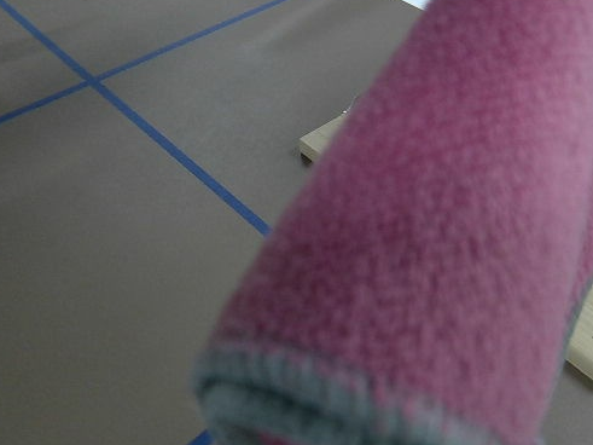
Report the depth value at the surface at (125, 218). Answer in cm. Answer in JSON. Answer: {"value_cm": 49.1}
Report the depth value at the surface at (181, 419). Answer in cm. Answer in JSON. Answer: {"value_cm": 37.7}
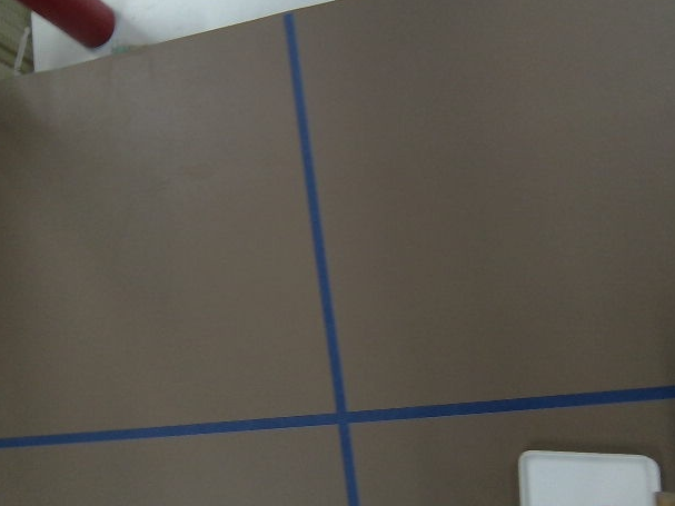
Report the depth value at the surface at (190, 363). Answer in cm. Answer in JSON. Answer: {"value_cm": 50.3}
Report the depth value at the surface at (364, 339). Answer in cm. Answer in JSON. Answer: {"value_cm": 46.9}
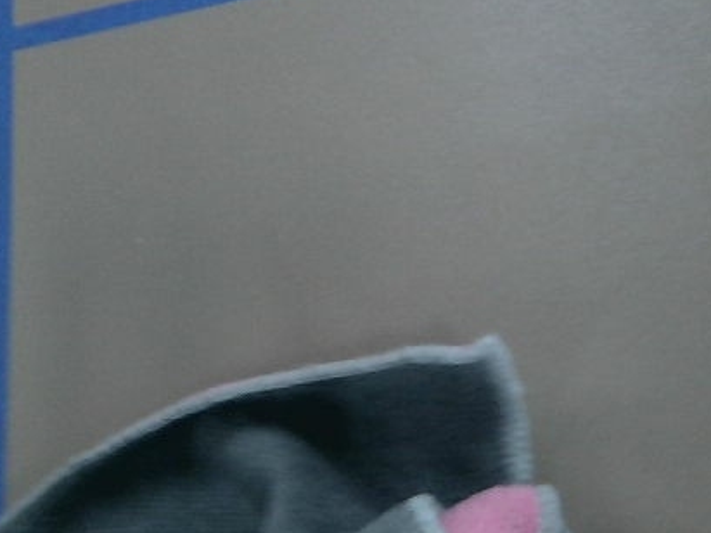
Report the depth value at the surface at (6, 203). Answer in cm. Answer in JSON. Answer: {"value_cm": 26.6}
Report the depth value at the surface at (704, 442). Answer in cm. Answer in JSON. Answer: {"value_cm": 20.5}
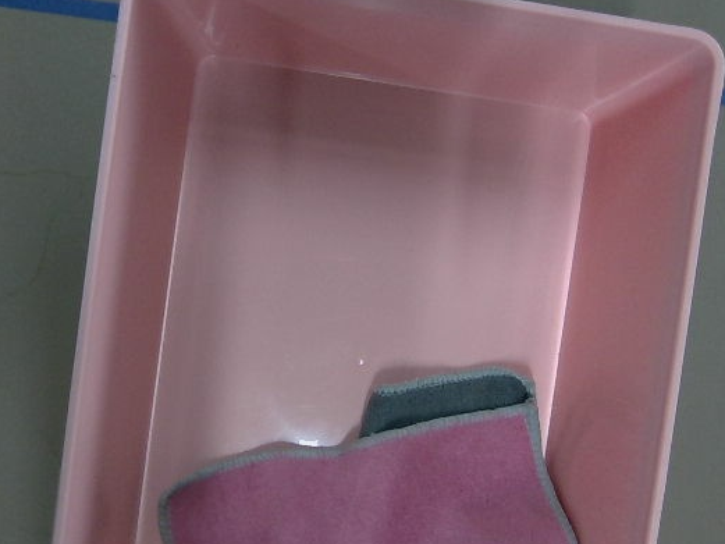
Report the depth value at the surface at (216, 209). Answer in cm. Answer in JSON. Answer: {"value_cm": 35.3}
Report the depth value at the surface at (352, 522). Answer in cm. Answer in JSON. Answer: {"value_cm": 33.3}
